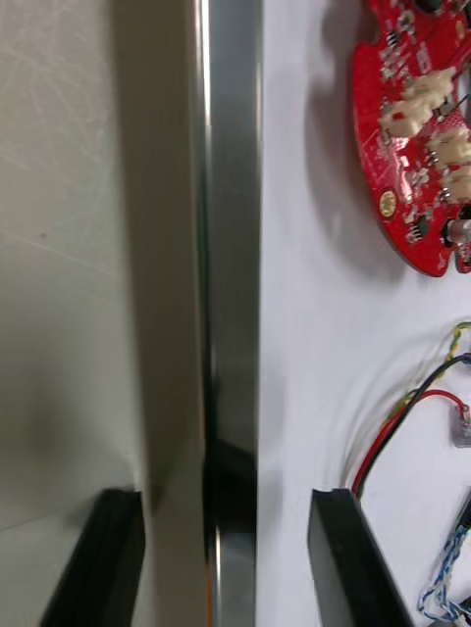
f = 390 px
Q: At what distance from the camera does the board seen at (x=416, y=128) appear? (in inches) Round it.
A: It's about 4 in away.
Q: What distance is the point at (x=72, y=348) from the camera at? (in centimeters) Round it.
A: It's 8 cm away.
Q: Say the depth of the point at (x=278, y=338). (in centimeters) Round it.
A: Approximately 11 cm.
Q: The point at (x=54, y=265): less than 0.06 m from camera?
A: no
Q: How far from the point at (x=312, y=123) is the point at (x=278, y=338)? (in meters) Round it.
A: Best guess: 0.06 m.
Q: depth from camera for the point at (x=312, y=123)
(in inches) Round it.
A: 4 in from the camera.
